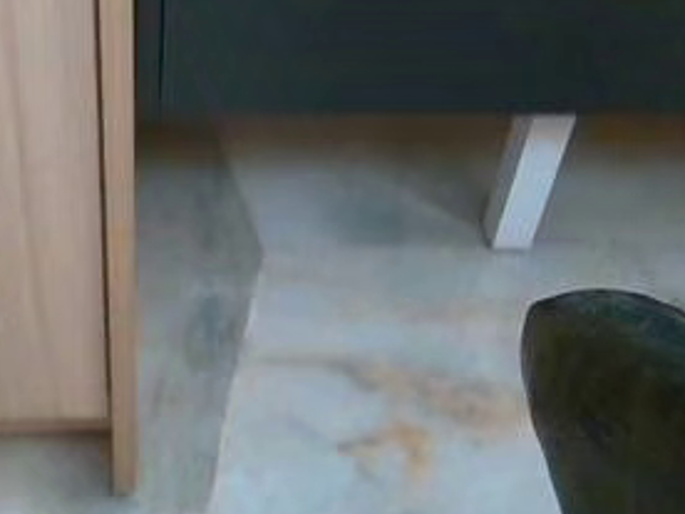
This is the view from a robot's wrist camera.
**Question:** Need the farther of pixel (207, 445) and pixel (338, 271) from the camera.
**Answer:** pixel (338, 271)

**Question:** Is pixel (460, 363) in front of pixel (135, 487), as seen from the camera? Write 1 for yes and 0 for no.
**Answer:** 0

**Question:** So how far away from us is pixel (562, 423) in this picture? Roughly is fine.
**Answer:** 102 millimetres

**Question:** Pixel (73, 309) — depth? Roughly is fine.
**Answer:** 593 millimetres

